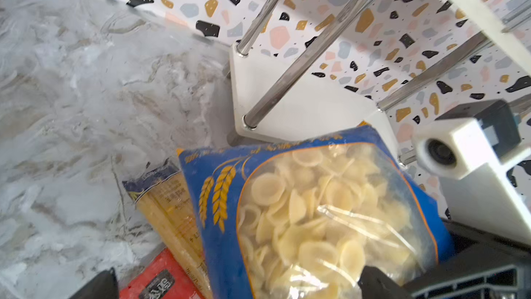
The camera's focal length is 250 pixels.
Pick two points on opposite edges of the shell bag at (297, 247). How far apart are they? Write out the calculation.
True size ≈ 16.0 cm
Opposite edges: (206, 260), (443, 227)
Apparent size = sqrt((443 - 206)^2 + (260 - 227)^2) = 239 px
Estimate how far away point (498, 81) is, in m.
0.637
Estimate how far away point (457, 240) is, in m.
0.167
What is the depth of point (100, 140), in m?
0.348
